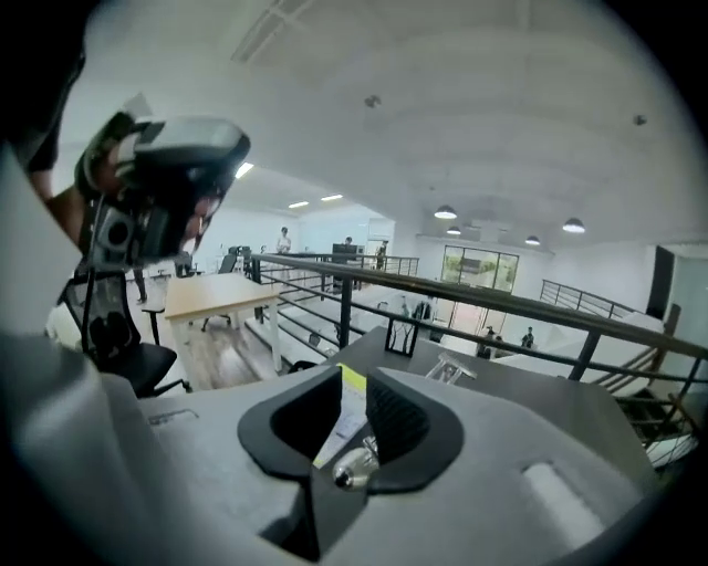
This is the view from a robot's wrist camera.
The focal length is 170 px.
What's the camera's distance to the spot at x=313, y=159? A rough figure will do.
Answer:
The depth is 204cm.
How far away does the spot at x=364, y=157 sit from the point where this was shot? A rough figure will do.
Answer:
Estimated at 270cm.
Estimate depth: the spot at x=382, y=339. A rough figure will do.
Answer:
Depth: 69cm.
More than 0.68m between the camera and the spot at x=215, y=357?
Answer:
yes
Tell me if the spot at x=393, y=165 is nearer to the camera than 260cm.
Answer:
no
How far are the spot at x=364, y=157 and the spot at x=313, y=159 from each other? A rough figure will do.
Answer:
Estimated: 117cm.
